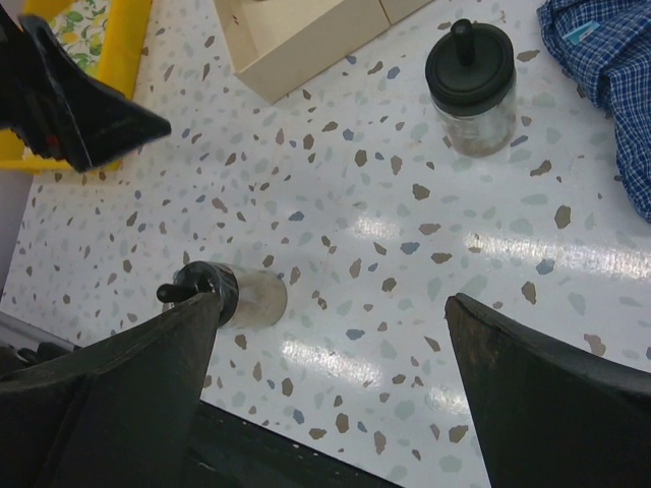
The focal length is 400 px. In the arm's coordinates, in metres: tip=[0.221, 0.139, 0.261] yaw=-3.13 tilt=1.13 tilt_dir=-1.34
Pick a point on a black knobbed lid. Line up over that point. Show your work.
Black knobbed lid: at (471, 66)
Where the gripper would land: (448, 318)
Error right in the image: about 0.048 m
Error up in the image: about 0.174 m
Image right, in the arm's axes = (cos(yaw), sin(yaw)) = (cos(-3.13), sin(-3.13)) = (-1.000, -0.012)
Image up, in the arm's axes = (-sin(yaw), cos(yaw)) = (0.012, -1.000)
Move = error right * image right + error up * image up = 0.048 * (-1.000, -0.012) + 0.174 * (0.012, -1.000) = (-0.046, -0.175) m
Target = tip + move = (0.221, 0.139) + (-0.046, -0.175) = (0.175, -0.036) m
Distance to move = sqrt((-0.046)^2 + (-0.175)^2) = 0.181 m
Lined up before the move (within 0.02 m)? 0.181 >= 0.02, so no
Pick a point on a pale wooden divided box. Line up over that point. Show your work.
Pale wooden divided box: at (331, 27)
Where the gripper would land: (448, 318)
Error right in the image: about -0.089 m
Error up in the image: about 0.298 m
Image right, in the arm's axes = (cos(yaw), sin(yaw)) = (cos(-3.13), sin(-3.13)) = (-1.000, -0.012)
Image up, in the arm's axes = (-sin(yaw), cos(yaw)) = (0.012, -1.000)
Move = error right * image right + error up * image up = -0.089 * (-1.000, -0.012) + 0.298 * (0.012, -1.000) = (0.093, -0.297) m
Target = tip + move = (0.221, 0.139) + (0.093, -0.297) = (0.314, -0.158) m
Distance to move = sqrt(0.093^2 + (-0.297)^2) = 0.311 m
Lined up before the move (within 0.02 m)? 0.311 >= 0.02, so no
